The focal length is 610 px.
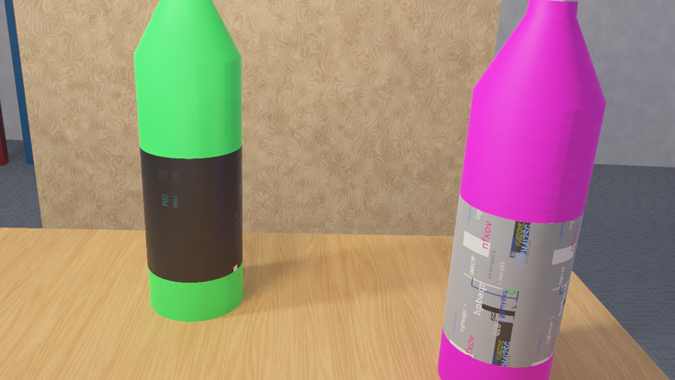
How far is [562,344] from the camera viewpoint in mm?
544

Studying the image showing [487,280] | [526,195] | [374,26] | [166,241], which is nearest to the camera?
[526,195]

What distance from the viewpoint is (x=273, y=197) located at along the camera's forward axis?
1066mm

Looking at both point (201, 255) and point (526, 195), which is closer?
point (526, 195)

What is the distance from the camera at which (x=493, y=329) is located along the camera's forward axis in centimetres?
43.6

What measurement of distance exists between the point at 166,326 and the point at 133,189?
556 mm

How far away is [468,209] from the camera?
431mm

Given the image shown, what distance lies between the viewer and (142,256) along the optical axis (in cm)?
66.2

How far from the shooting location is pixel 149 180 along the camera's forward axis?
513 mm

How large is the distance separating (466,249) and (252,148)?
0.65m

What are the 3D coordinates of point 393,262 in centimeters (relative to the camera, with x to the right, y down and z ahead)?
(6.3, 8.1, 68.1)

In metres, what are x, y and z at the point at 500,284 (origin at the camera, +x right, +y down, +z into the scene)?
(0.114, 0.066, 0.424)

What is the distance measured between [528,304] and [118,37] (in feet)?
2.57

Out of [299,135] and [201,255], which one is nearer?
[201,255]

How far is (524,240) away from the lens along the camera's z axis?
40.9 cm

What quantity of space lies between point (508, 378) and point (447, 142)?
0.65 metres

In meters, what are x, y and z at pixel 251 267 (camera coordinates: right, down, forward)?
(-0.092, 0.083, 0.652)

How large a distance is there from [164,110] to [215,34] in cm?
7.3

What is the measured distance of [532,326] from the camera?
1.419 ft

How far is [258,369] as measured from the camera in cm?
49.0

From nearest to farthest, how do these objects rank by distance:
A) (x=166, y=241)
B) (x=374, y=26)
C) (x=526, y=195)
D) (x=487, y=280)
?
(x=526, y=195), (x=487, y=280), (x=166, y=241), (x=374, y=26)

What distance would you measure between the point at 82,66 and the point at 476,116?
762mm

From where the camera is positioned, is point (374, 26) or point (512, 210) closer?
point (512, 210)
